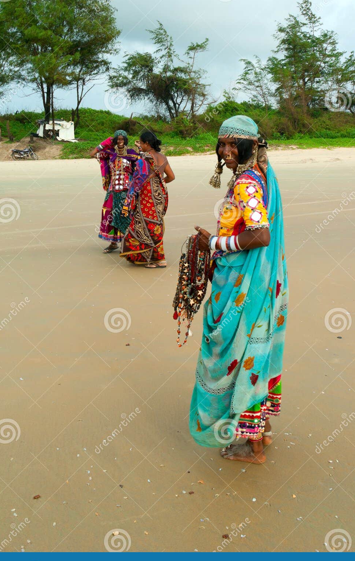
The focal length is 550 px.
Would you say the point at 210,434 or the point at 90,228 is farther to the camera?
the point at 90,228

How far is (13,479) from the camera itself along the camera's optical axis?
3108 mm

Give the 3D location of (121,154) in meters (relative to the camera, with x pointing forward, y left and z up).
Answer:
(8.27, 0.85, 1.90)

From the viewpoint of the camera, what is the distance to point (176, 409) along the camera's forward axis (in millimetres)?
3896

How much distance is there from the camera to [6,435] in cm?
351

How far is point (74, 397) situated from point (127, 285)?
2.84 meters

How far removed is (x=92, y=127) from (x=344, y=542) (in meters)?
30.5

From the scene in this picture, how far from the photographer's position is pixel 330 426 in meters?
3.69

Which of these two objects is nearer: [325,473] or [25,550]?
[25,550]

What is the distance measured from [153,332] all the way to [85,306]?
1.01m

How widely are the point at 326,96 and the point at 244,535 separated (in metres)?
32.9

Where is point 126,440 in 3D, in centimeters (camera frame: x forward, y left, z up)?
(353, 33, -102)

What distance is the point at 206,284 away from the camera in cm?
317

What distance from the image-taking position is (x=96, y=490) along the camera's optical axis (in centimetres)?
305

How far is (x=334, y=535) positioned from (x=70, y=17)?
1147 inches

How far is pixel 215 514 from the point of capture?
288cm

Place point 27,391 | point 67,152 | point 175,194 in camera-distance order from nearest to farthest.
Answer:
point 27,391
point 175,194
point 67,152

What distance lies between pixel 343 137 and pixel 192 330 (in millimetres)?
25711

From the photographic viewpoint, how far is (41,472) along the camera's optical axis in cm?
318

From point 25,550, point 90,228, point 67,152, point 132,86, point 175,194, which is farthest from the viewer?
point 132,86

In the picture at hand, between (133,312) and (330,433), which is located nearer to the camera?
(330,433)

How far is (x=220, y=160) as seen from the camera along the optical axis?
9.92 feet

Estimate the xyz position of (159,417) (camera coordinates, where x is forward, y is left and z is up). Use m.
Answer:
(3.81, 0.13, -0.94)
